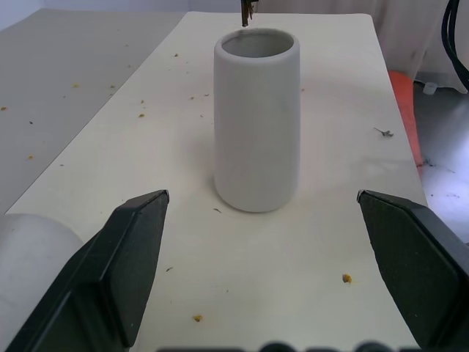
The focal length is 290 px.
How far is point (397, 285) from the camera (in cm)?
8.0
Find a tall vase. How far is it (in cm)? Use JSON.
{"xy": [256, 72], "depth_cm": 18.0}
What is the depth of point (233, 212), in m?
0.268
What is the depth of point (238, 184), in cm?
24.1
